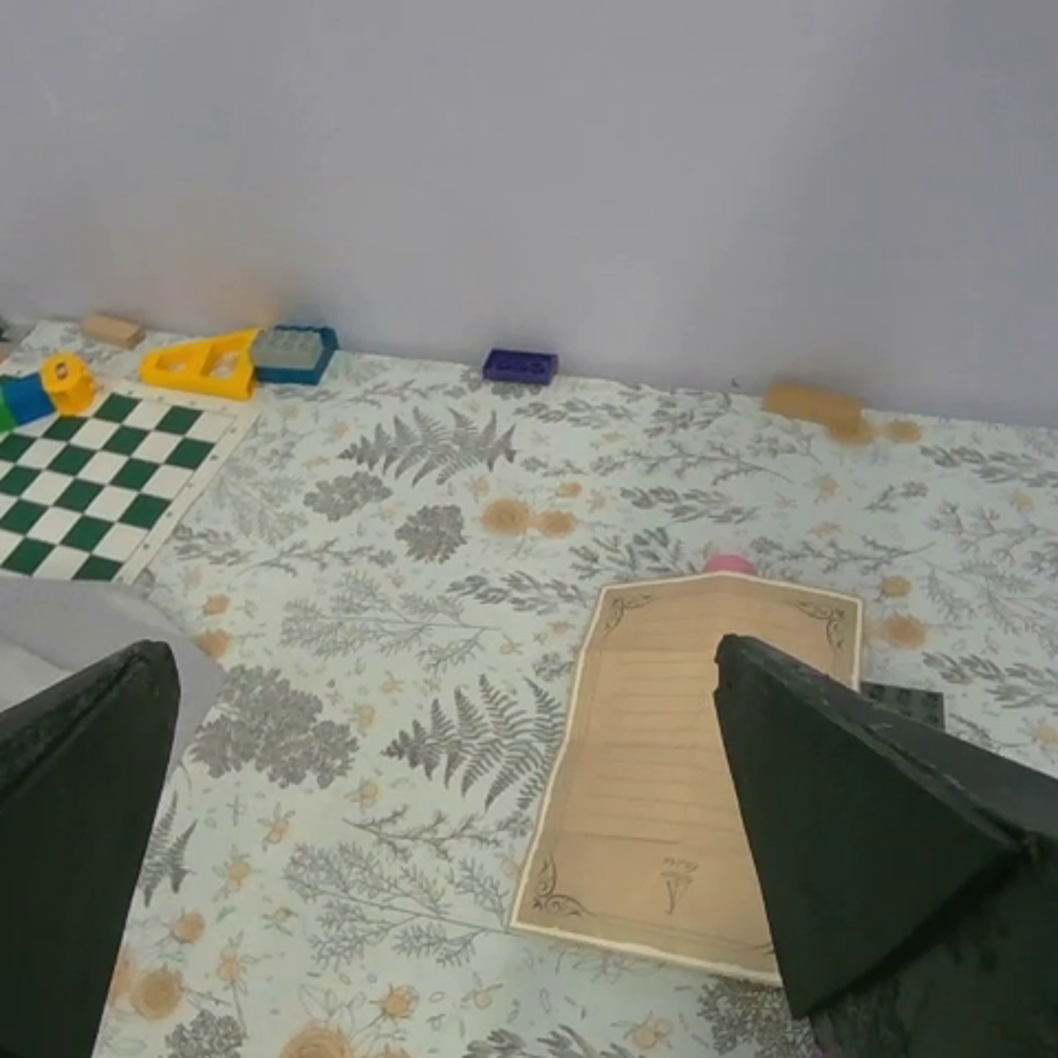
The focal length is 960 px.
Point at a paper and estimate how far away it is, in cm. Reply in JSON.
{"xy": [638, 887], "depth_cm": 53.9}
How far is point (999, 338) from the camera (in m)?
0.719
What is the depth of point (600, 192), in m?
0.732
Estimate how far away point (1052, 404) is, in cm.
74.5
